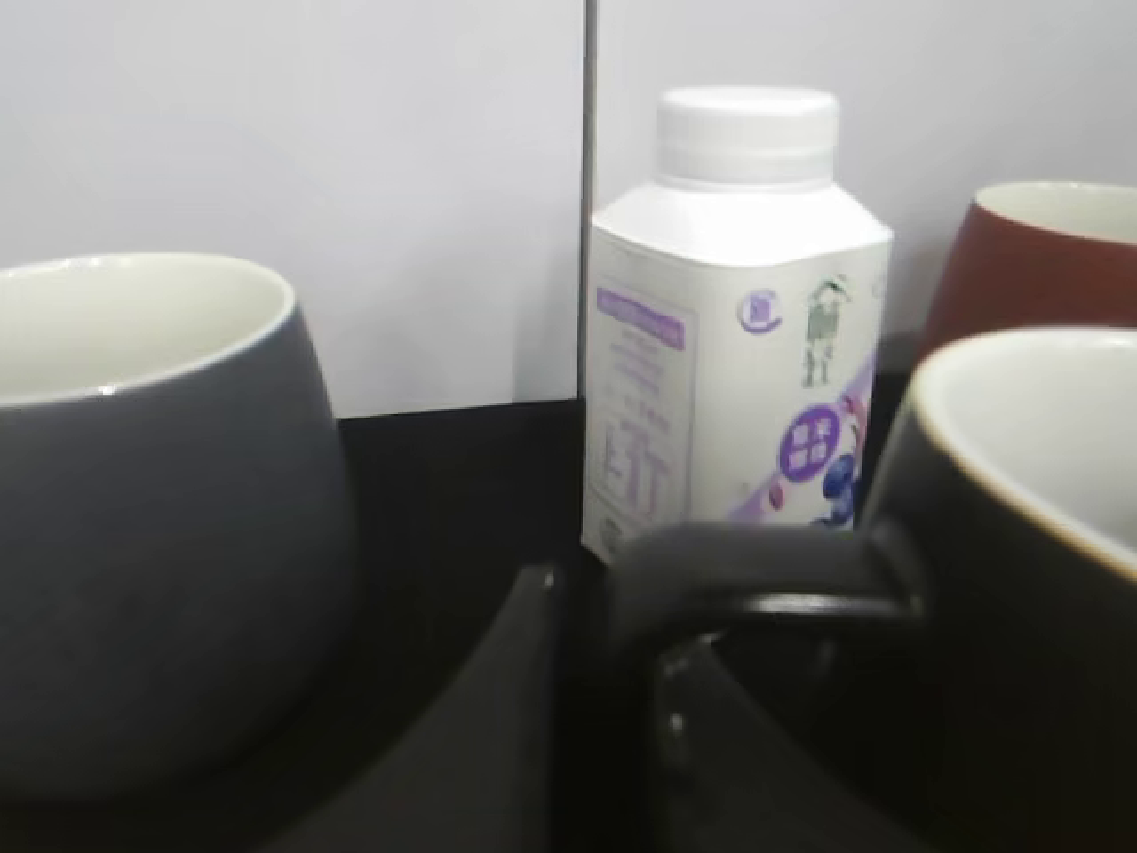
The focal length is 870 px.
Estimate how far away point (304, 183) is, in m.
0.27
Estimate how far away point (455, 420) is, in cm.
30.6
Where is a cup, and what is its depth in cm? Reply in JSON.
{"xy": [180, 567], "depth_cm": 14.4}
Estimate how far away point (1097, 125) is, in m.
0.35
